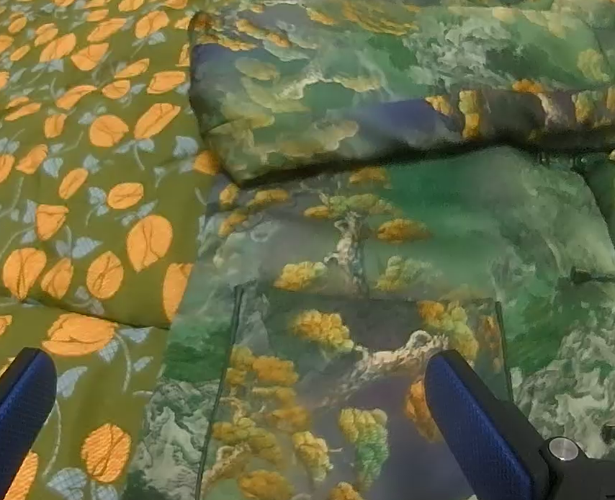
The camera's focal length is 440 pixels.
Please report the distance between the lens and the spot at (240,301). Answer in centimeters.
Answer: About 22.2 cm.
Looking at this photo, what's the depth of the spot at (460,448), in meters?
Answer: That's 0.093 m.
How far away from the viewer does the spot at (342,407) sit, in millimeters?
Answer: Maybe 190 mm.
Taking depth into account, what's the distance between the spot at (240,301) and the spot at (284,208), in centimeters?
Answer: 6.4 cm
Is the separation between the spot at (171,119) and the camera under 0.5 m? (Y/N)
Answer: Y
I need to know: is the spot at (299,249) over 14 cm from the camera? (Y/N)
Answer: Y
